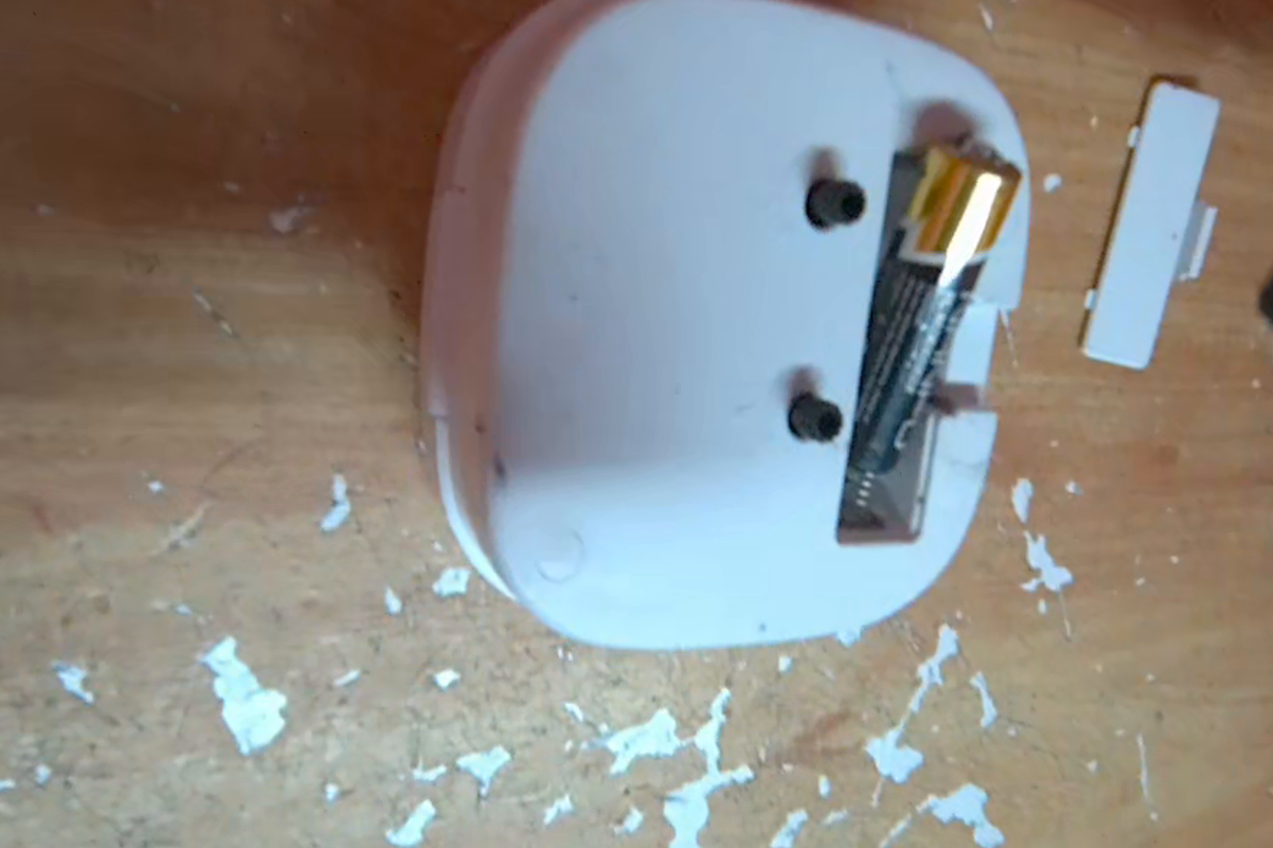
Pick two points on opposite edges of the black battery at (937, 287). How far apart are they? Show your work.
Actual size ~ 5.9 cm
Edge pixels: (898, 540), (961, 139)
Size in pixels = sqrt((961 - 898)**2 + (540 - 139)**2) = 406 px
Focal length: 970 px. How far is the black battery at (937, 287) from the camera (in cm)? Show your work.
Distance = focal length * actual size / size in pixels = 970 * 5.9 / 406 = 14.1 cm
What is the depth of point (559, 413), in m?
0.128
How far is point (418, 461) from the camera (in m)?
0.160
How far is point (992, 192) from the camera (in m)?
0.139
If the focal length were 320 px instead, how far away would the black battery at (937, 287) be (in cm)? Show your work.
Distance = focal length * actual size / size in pixels = 320 * 5.9 / 406 = 4.7 cm
